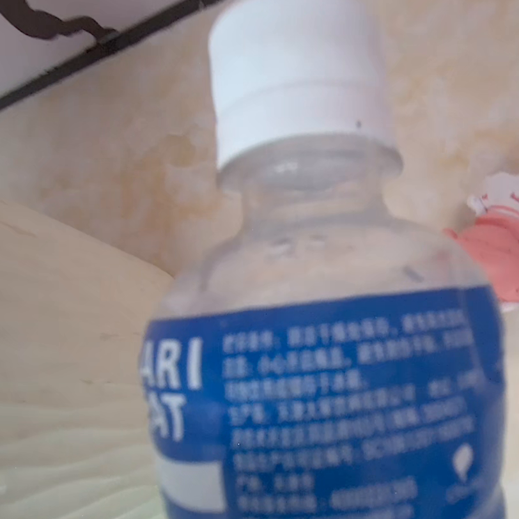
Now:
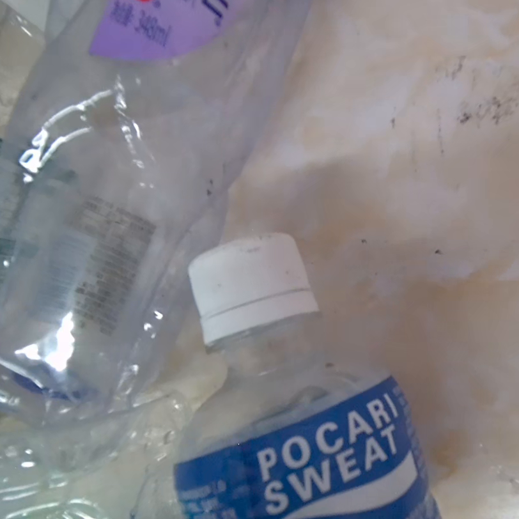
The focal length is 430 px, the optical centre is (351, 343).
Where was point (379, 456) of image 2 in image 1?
moved
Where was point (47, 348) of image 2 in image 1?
out of view
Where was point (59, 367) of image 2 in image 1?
out of view
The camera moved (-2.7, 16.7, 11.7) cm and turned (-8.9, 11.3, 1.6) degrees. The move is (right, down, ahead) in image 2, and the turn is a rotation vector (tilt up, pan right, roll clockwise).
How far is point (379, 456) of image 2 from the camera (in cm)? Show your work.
In image 1: it moved, so can't triangulate
Depth ≈ 10.0 cm
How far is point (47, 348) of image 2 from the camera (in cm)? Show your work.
In image 1: out of view, so can't triangulate
Depth ≈ 11.9 cm
